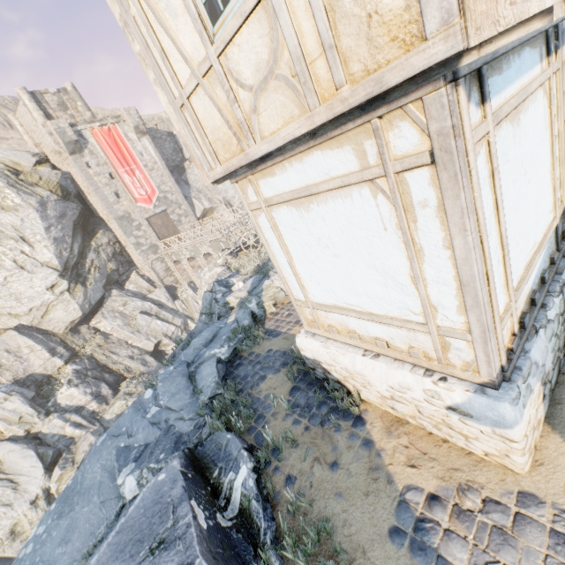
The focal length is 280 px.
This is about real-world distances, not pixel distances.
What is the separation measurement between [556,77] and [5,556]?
95.3ft

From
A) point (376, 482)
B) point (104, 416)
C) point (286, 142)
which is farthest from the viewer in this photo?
point (104, 416)

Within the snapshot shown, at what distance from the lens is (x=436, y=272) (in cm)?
269

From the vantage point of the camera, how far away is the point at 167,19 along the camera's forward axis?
2998 mm

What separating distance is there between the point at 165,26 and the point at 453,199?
3431mm

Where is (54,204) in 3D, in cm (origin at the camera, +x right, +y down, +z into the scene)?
(-2100, -719, 2600)

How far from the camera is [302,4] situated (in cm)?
199

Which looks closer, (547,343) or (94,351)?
(547,343)

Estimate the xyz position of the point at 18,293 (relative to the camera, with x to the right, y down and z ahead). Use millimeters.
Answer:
(-22024, 919, 23531)

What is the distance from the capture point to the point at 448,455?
3.49 meters

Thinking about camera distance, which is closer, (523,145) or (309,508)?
(523,145)

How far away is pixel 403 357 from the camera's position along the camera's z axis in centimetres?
370

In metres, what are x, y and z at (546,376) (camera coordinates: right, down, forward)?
(3.09, 1.10, 3.30)

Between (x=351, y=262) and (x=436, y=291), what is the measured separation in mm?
985

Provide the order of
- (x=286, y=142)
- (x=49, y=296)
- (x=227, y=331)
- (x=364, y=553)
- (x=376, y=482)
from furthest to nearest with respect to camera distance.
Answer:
(x=49, y=296) > (x=227, y=331) > (x=376, y=482) > (x=364, y=553) > (x=286, y=142)

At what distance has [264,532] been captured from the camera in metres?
3.52

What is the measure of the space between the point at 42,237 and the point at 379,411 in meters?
30.3

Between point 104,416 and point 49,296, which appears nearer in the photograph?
point 104,416

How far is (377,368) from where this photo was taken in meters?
3.92

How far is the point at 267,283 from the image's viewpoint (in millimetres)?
9359

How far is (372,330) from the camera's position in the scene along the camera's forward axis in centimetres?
391

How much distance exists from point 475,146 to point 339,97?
3.66ft

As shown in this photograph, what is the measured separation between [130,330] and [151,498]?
27.5m
